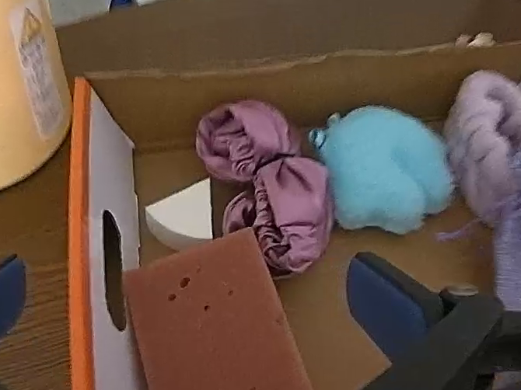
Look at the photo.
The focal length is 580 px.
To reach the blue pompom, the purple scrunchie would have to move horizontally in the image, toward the right.
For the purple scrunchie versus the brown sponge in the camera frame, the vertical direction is up.
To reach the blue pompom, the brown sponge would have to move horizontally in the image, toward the right.
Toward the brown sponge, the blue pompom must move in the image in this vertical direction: down.
